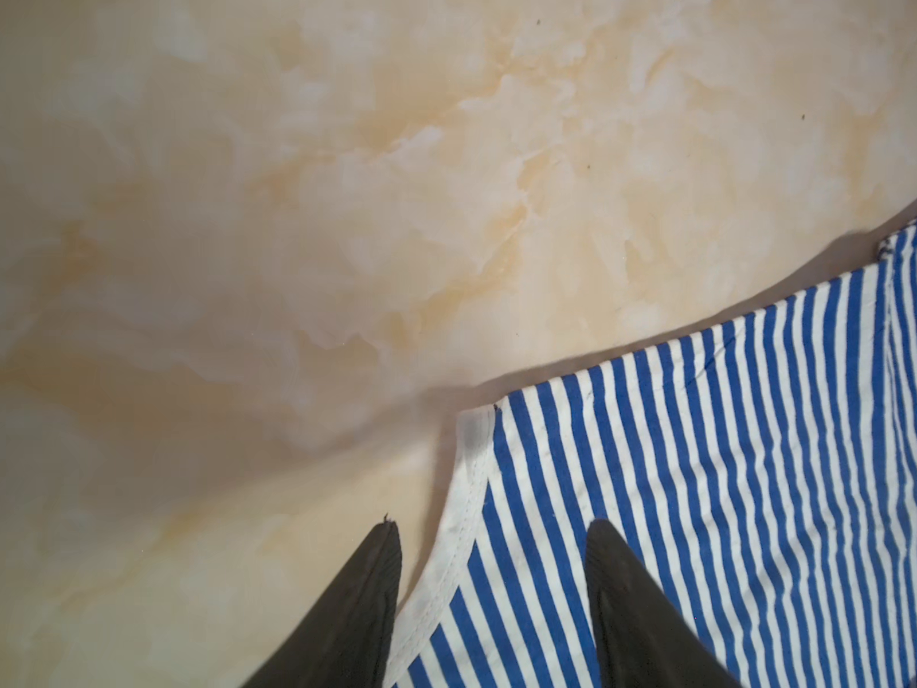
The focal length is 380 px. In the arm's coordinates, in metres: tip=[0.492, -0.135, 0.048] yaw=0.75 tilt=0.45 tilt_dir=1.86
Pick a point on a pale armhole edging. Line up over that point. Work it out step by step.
Pale armhole edging: at (423, 608)
Spot straight below the gripper: (458, 482)
Gap right in the picture ≈ -0.012 m
Gap up in the picture ≈ -0.042 m
Picture right, in the arm's axes = (cos(yaw), sin(yaw)) = (cos(0.75), sin(0.75)) = (0.732, 0.682)
Picture up, in the arm's axes = (-sin(yaw), cos(yaw)) = (-0.682, 0.732)
Move = gap right * picture right + gap up * picture up = -0.012 * (0.732, 0.682) + (-0.042) * (-0.682, 0.732) = (0.020, -0.039) m
Goal = tip + move = (0.492, -0.135) + (0.020, -0.039) = (0.512, -0.174) m
Distance to move = sqrt(0.020^2 + (-0.039)^2) = 0.044 m
Lined up before moving (within 0.02 m)? 0.044 >= 0.02, so no
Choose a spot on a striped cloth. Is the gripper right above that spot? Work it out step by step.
Striped cloth: at (801, 452)
Spot straight below the gripper: (458, 482)
Gap right in the picture ≈ 0.153 m
Gap up in the picture ≈ -0.004 m
Picture right, in the arm's axes = (cos(yaw), sin(yaw)) = (cos(0.75), sin(0.75)) = (0.732, 0.682)
Picture up, in the arm's axes = (-sin(yaw), cos(yaw)) = (-0.682, 0.732)
Move = gap right * picture right + gap up * picture up = 0.153 * (0.732, 0.682) + (-0.004) * (-0.682, 0.732) = (0.115, 0.101) m
Goal = tip + move = (0.492, -0.135) + (0.115, 0.101) = (0.607, -0.034) m
Distance to move = sqrt(0.115^2 + 0.101^2) = 0.153 m
Lined up (within 0.02 m)? 0.153 >= 0.02, so no
